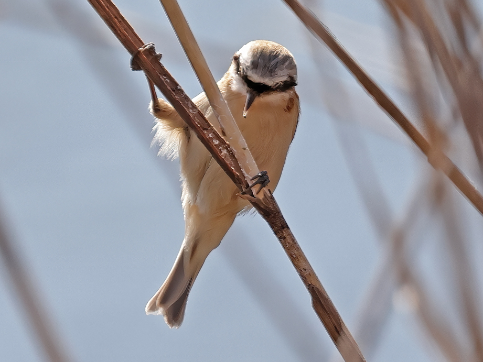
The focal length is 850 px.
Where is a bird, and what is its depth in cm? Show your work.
Position in the image: (203, 175)
Endpoints: (158, 313), (274, 42)
Size in the image = √((274 − 158)² + (313 − 42)²) = 295 px
True size ≈ 10.2 cm
Depth = focal length × true size ÷ size in the image = 850 × 10.2 ÷ 295 = 29.4 cm
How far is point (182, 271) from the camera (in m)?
0.314
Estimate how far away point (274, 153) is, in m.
0.294
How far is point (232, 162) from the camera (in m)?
0.205
